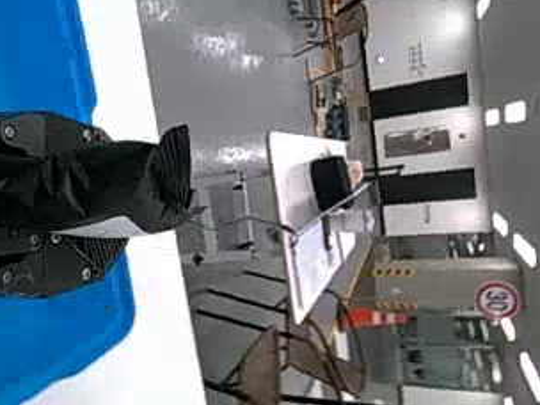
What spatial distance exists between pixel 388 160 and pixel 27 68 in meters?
8.596

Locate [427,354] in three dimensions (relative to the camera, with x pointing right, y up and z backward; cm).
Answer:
(348.0, -337.9, -862.1)

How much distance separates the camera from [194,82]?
7.445 ft

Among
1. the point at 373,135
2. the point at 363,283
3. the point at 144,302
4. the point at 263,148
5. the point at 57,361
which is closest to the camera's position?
the point at 57,361

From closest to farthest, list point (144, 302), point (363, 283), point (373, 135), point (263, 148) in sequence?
point (144, 302), point (263, 148), point (363, 283), point (373, 135)

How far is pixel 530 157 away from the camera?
5545 millimetres

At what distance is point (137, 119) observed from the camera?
49.3 cm

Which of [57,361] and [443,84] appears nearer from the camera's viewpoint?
[57,361]

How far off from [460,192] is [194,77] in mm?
7365

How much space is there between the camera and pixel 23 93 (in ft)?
1.048

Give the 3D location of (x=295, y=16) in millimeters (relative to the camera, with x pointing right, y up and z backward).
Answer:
(271, 1983, -4109)

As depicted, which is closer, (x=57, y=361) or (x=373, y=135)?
(x=57, y=361)

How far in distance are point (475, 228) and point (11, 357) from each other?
907.6 centimetres

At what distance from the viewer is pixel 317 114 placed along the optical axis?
14.777 feet

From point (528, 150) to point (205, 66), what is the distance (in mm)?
5229

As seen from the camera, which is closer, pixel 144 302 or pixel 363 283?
pixel 144 302

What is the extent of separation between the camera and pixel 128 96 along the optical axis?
481 millimetres

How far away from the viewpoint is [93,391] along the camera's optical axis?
0.392 meters

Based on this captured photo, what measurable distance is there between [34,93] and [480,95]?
8848 mm

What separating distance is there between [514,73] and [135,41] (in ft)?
22.332

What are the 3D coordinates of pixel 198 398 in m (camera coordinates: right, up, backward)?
(-0.107, -0.292, -0.563)

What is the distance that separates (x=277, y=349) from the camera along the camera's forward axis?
1.779 m

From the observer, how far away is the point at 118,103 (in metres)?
0.463
